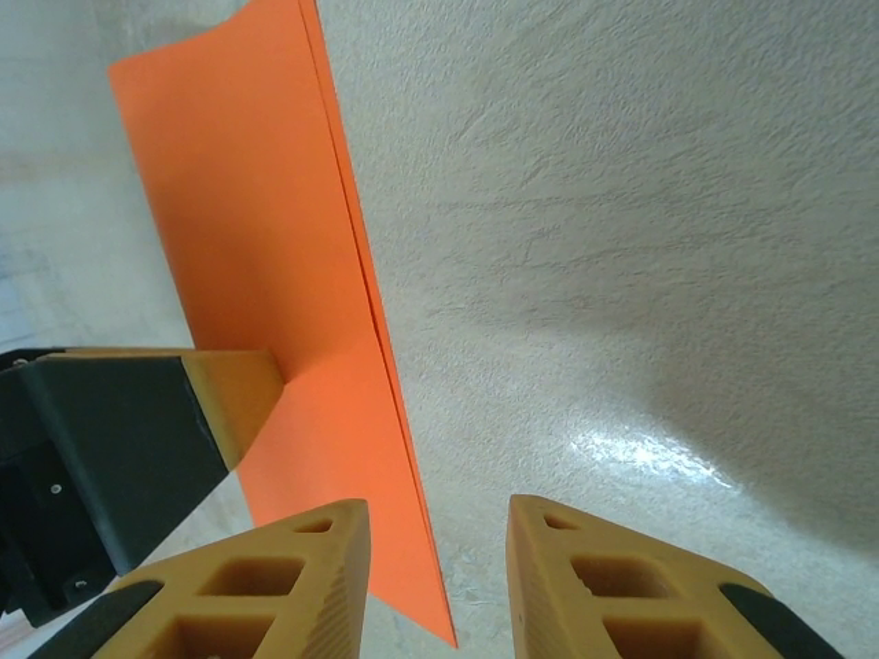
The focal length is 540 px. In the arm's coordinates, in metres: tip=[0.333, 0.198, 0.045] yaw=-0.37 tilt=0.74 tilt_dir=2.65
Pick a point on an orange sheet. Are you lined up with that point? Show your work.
Orange sheet: at (230, 110)
Going straight down, the gripper lands at: (549, 437)
Offset right in the image ≈ -0.117 m
Offset up in the image ≈ 0.066 m
Image right, in the arm's axes = (cos(yaw), sin(yaw)) = (cos(-0.37), sin(-0.37)) = (0.932, -0.362)
Image up, in the arm's axes = (-sin(yaw), cos(yaw)) = (0.362, 0.932)
Move = offset right * image right + offset up * image up = -0.117 * (0.932, -0.362) + 0.066 * (0.362, 0.932) = (-0.085, 0.104) m
Target = tip + move = (0.333, 0.198) + (-0.085, 0.104) = (0.248, 0.302) m
Length of the move = sqrt((-0.085)^2 + 0.104^2) = 0.134 m
Lined up (within 0.02 m)? 0.134 >= 0.02, so no
